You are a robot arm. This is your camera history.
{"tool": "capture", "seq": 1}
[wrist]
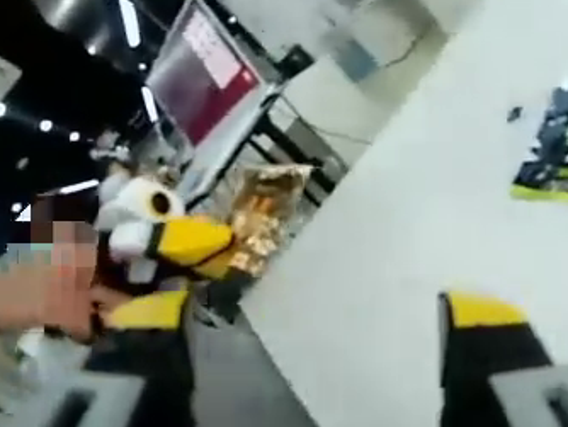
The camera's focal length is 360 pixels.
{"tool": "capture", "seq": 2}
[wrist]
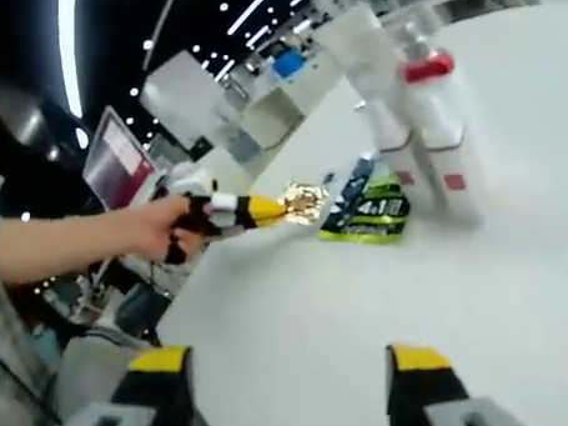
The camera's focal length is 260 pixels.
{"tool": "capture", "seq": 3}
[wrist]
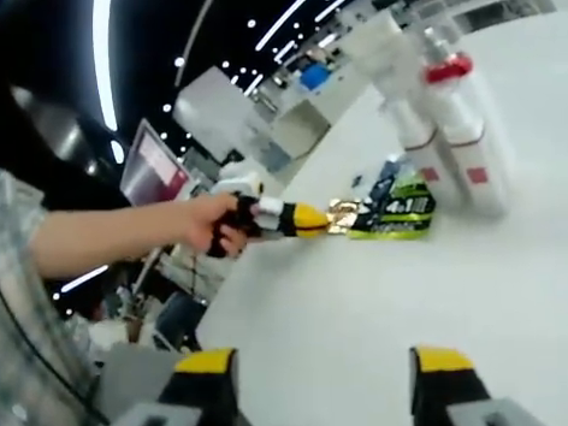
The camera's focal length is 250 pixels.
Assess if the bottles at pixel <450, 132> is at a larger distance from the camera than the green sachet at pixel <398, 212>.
No
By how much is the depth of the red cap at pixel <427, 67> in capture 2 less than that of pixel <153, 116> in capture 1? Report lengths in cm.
502 cm
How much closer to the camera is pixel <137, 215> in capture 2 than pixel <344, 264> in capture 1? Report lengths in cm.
10 cm
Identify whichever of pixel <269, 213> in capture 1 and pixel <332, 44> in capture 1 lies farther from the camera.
Pixel <332, 44> in capture 1
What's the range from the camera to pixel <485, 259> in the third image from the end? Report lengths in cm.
25 cm
